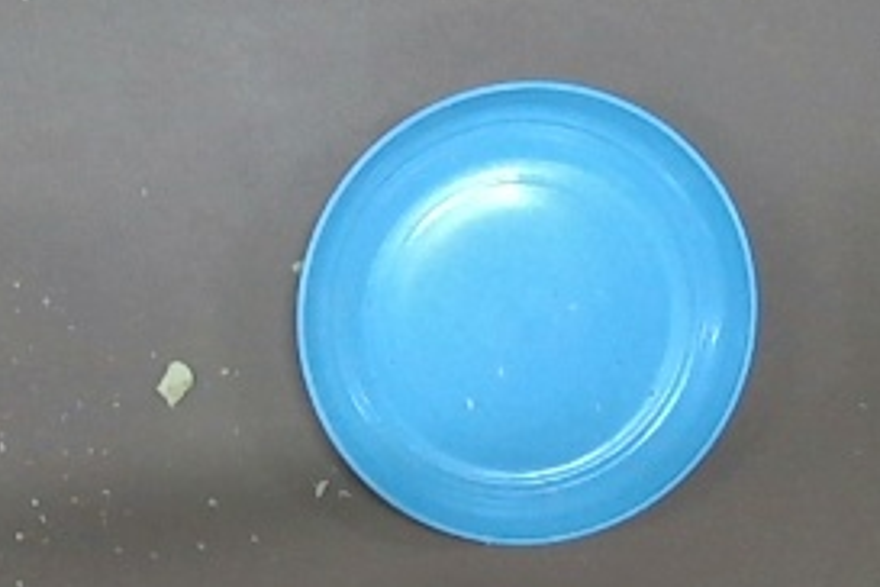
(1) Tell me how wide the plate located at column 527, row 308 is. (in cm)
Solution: 19.8
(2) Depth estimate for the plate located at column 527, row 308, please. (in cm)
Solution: 54.9
